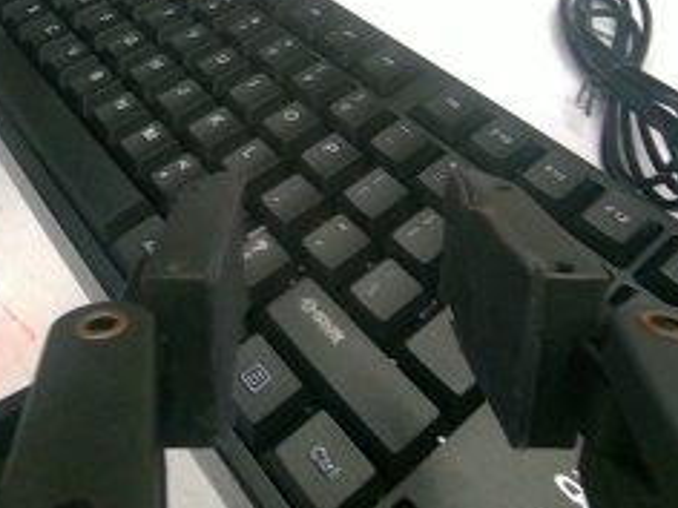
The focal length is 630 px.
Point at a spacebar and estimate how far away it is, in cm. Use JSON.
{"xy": [110, 205], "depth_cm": 17.8}
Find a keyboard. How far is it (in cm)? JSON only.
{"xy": [162, 64], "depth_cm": 21.6}
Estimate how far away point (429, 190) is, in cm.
17.3
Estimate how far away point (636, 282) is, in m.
0.153
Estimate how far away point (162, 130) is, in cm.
19.5
